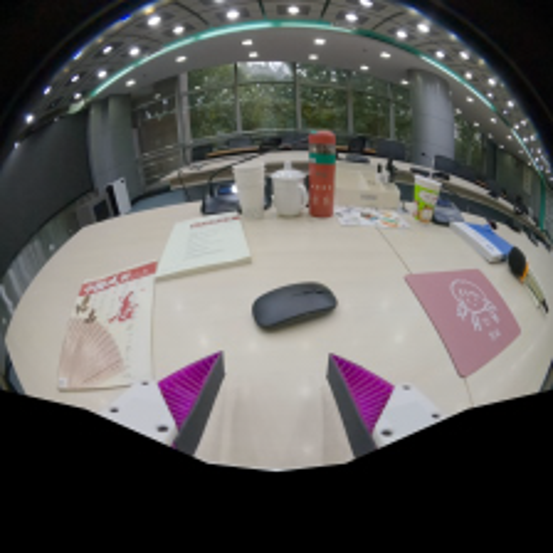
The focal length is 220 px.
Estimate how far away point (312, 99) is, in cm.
375.4
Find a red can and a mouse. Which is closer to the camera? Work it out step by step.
Red can: at (324, 141), depth ≈ 42.0 cm
Mouse: at (299, 302), depth ≈ 26.8 cm
Depths: 26.8 < 42.0
Closer to the camera: mouse
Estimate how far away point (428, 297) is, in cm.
28.4
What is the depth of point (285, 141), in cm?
287.1
